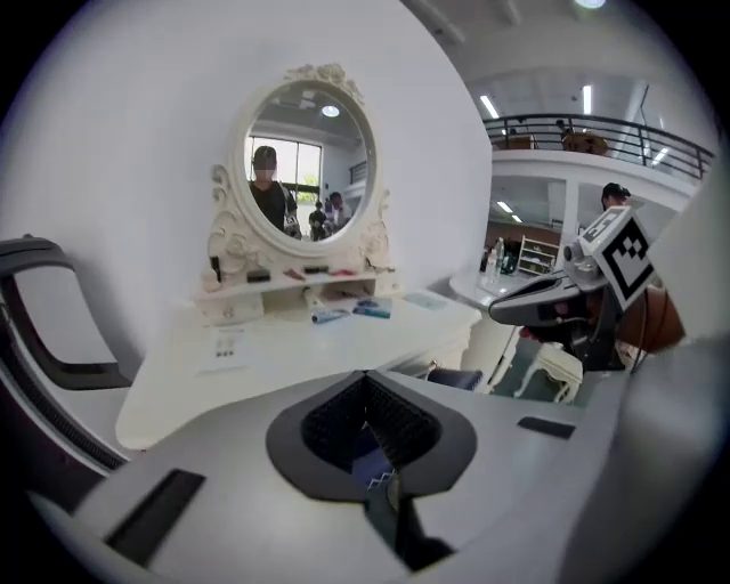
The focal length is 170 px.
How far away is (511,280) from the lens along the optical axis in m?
1.292

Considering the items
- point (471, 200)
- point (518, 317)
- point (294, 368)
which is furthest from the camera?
point (471, 200)

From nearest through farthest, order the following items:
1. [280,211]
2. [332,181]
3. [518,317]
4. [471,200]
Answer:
1. [518,317]
2. [280,211]
3. [332,181]
4. [471,200]

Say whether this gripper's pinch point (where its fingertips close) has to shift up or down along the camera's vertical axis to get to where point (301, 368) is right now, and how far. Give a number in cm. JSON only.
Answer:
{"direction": "down", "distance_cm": 9.3}

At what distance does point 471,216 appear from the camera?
1200mm

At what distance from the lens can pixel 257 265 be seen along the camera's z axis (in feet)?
1.578

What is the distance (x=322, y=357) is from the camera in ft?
1.080

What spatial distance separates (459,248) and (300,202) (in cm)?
114.7

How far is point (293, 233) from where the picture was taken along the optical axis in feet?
1.739

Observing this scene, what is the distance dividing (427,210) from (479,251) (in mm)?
1015

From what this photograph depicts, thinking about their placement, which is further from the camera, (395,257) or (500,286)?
(500,286)

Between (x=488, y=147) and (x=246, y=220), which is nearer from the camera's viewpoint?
(x=246, y=220)

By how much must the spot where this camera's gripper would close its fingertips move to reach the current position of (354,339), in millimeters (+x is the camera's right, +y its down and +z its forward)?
(-30, 64, 287)

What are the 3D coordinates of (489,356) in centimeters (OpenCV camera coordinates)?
(67.6, 35.8, 76.9)

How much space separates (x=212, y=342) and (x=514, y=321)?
1.728ft

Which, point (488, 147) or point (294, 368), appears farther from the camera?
point (488, 147)

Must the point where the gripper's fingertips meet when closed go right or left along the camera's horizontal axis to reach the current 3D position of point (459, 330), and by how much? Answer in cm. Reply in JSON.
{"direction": "right", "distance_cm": 28.1}

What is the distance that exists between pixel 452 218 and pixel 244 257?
1167mm

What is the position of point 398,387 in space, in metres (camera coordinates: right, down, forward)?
(0.018, 0.051, 0.082)

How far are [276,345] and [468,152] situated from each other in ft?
5.309

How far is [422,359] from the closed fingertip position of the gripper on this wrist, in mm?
367

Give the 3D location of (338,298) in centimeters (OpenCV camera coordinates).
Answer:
(-9.1, 3.1, 61.0)

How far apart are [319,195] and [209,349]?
557 mm

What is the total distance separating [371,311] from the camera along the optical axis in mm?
524

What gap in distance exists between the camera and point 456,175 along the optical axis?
3.075ft

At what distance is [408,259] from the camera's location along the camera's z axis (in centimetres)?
87.2

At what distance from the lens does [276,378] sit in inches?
10.33
